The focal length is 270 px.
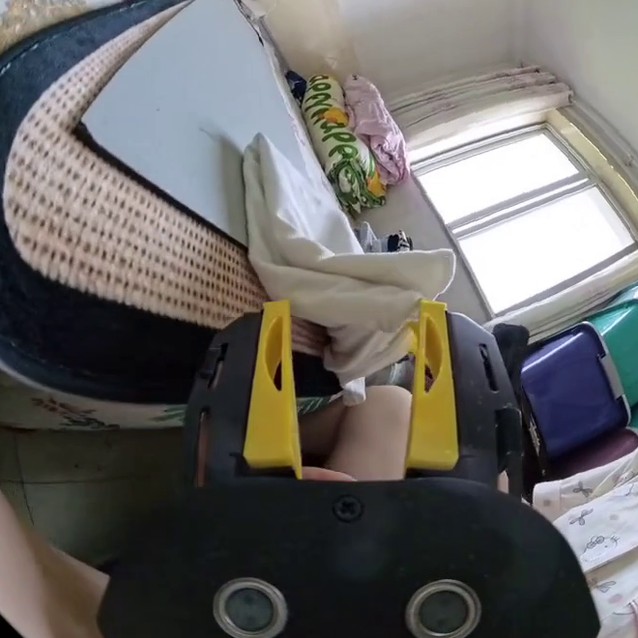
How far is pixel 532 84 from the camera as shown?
154.1 centimetres

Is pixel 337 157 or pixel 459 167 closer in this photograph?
pixel 337 157

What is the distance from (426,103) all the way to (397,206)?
4.275 ft

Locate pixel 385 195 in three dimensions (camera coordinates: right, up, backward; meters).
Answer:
(0.531, 1.013, -2.041)

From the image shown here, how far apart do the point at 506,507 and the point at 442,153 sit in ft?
9.869

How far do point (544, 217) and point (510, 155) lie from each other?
2.810 feet

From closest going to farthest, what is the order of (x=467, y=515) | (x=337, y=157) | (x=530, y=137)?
(x=467, y=515) → (x=337, y=157) → (x=530, y=137)

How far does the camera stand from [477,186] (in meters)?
2.105

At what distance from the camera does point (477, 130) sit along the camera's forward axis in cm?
194.2

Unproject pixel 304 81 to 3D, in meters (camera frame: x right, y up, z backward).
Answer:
(-0.197, 2.002, -1.771)

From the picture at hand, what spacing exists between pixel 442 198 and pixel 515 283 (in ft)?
3.515

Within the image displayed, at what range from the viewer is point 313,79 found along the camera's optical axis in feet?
5.738

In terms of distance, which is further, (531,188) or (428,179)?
(428,179)

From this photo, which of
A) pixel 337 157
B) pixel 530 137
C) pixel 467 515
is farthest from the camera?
pixel 530 137

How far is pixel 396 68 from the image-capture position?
200.4cm

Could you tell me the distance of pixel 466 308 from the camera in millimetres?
1669

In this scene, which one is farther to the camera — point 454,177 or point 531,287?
point 454,177

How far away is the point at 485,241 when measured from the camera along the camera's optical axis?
196.7cm

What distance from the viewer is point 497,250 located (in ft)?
6.244

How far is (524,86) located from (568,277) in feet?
6.856

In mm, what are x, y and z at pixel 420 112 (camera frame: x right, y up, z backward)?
(951, 2018, -2046)

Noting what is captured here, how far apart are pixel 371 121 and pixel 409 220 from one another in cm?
82.1

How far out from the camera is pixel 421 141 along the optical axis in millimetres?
2047
